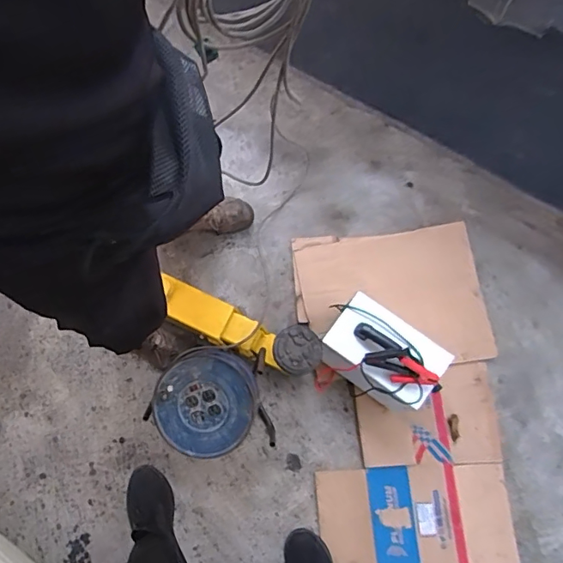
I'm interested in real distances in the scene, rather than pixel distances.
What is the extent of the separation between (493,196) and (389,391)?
0.787 metres

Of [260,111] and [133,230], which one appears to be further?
[260,111]

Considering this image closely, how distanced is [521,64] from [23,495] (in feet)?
5.365

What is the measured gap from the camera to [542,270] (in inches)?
65.26

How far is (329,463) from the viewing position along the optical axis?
1.388 meters

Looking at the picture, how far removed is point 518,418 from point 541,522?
0.274 meters

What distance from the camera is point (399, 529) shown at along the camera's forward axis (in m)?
1.363

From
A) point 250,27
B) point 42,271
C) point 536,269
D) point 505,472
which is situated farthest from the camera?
point 536,269

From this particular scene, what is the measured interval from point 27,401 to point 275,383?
28.41 inches

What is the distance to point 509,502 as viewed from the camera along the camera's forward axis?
56.20 inches

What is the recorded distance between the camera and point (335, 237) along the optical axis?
5.165 ft

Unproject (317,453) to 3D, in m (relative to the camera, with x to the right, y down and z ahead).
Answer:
(0.092, 0.484, 1.392)

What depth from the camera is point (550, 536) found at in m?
1.433

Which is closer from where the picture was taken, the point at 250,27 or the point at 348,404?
the point at 250,27

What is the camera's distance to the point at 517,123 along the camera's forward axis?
58.96 inches

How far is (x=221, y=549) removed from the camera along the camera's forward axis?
4.207 feet

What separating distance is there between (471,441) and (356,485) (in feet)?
1.108

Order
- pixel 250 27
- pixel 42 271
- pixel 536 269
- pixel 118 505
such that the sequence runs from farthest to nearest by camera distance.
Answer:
1. pixel 536 269
2. pixel 118 505
3. pixel 250 27
4. pixel 42 271

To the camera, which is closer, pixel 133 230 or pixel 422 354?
pixel 133 230

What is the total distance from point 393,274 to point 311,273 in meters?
0.247

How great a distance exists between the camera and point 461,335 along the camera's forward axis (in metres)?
1.528

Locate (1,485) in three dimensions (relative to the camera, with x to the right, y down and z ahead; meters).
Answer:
(-0.787, 0.576, 1.253)

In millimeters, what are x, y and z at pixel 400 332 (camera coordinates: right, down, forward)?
(282, 134, 1302)
